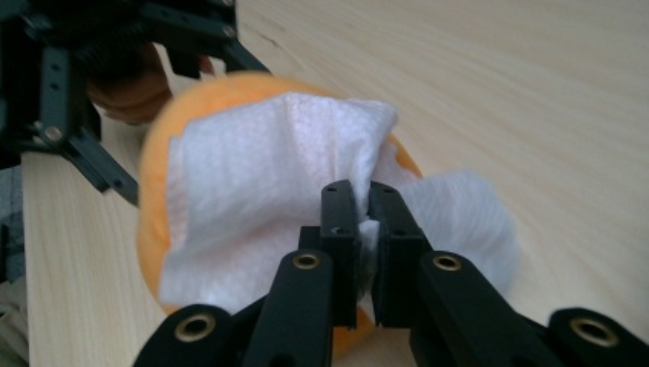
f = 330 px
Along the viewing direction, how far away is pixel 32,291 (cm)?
Maybe 20.1 centimeters.
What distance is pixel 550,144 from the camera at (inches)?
About 8.6 inches.
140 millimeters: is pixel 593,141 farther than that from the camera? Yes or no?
Yes
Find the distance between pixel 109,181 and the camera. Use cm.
14.0 centimeters.
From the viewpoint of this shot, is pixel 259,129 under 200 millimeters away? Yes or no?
Yes
